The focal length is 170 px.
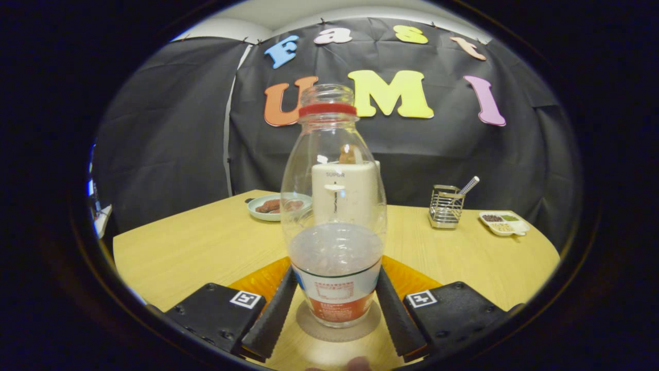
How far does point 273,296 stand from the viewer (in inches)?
2.95

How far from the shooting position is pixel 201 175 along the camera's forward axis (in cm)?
77.4

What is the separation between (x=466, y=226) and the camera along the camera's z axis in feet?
1.013

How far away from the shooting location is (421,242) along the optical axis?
0.276 meters

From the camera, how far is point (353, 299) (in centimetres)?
9.2

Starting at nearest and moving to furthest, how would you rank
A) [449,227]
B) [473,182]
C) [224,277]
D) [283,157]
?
[224,277], [473,182], [449,227], [283,157]

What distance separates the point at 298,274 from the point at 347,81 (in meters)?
0.779

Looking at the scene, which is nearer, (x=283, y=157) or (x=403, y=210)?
(x=403, y=210)

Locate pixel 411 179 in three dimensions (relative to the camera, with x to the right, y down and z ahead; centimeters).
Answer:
(26.6, -5.1, 54.5)

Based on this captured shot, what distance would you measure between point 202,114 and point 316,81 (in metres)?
0.753

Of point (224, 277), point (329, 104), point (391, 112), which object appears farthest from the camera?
point (391, 112)

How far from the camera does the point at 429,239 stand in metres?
0.285

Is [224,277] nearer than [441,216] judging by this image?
Yes

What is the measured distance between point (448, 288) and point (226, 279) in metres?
0.275

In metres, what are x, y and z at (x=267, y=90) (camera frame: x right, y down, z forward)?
(-0.388, -0.673, 0.750)

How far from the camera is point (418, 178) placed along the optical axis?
534mm

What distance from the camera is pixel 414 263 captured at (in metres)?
0.222

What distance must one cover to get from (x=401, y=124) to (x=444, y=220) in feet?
1.335

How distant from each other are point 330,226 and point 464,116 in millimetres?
678

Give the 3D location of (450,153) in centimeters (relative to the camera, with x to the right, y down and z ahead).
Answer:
(40.5, -15.2, 47.4)

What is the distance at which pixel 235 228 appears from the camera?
35.6 centimetres

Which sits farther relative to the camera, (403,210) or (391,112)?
(391,112)
